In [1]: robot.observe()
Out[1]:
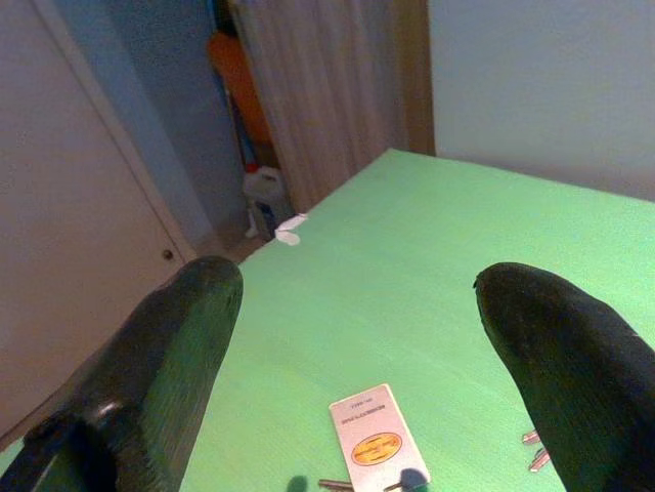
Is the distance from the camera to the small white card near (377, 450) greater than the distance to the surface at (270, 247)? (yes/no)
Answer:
No.
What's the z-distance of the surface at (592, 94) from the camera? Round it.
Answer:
42 cm.
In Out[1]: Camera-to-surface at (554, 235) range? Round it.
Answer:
42 cm.
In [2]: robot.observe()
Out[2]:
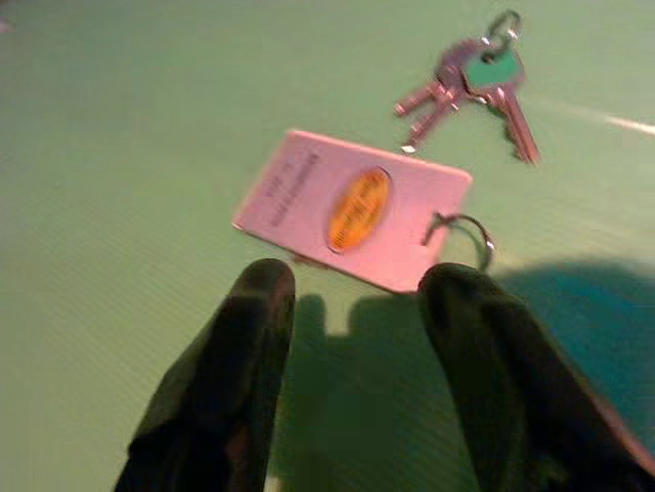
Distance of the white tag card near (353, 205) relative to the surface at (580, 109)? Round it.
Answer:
8 cm.
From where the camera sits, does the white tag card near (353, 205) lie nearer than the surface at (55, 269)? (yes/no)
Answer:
Yes.
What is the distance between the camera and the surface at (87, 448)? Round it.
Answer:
15 cm.
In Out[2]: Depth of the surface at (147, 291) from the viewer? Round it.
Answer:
17 cm.
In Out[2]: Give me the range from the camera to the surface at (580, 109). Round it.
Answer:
14 cm.
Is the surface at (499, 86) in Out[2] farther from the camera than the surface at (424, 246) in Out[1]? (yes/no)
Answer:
No.
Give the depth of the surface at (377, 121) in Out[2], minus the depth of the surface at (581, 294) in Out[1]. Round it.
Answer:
8 cm.
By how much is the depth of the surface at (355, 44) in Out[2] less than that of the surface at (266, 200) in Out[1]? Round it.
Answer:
102 cm.
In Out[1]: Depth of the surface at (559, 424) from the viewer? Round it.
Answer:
7 cm.
